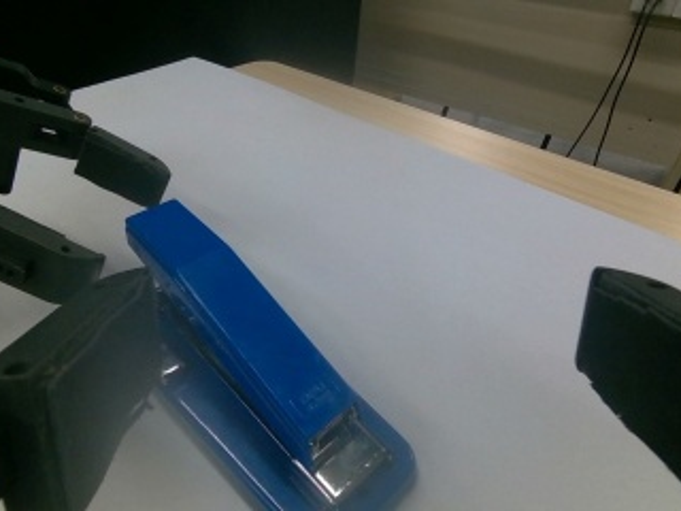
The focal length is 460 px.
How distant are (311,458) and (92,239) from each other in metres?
0.19

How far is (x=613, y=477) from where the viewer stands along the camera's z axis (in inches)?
6.37

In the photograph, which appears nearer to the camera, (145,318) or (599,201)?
(145,318)

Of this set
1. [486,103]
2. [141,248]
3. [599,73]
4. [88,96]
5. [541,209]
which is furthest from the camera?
[486,103]

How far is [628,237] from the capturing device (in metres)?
0.27

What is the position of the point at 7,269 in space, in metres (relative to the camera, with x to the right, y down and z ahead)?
(-0.107, 0.004, 0.144)

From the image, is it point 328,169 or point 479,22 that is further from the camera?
point 479,22

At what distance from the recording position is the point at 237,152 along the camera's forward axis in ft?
1.13

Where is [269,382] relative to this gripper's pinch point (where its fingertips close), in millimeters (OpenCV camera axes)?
(-27, 32, 27)

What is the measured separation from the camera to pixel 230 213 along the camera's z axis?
0.28 m

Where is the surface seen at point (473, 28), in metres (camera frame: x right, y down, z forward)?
(0.379, -0.648, 1.328)

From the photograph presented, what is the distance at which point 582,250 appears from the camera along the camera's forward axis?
0.853 ft

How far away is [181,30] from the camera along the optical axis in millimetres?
841

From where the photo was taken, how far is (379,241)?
0.26 meters

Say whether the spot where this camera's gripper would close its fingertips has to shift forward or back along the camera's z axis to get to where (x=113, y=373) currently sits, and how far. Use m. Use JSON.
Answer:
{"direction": "back", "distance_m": 0.045}

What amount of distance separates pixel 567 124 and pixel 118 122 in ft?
4.11

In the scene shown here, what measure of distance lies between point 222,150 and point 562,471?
0.29 m

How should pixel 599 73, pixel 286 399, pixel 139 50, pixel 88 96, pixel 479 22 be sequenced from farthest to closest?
pixel 479 22
pixel 599 73
pixel 139 50
pixel 88 96
pixel 286 399

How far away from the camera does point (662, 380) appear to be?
0.08 meters

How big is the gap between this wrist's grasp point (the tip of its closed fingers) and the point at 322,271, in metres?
0.13

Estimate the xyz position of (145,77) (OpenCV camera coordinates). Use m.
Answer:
(-0.203, -0.186, 0.473)

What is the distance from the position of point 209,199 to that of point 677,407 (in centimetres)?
26.7

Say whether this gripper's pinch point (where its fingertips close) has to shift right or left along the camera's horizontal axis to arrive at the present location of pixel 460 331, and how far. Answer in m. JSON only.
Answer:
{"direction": "right", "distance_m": 0.050}

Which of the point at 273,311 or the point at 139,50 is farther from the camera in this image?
the point at 139,50

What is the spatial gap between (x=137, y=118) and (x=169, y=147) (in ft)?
0.23

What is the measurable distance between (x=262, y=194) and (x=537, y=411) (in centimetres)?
20.0

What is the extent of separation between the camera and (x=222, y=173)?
0.32 meters
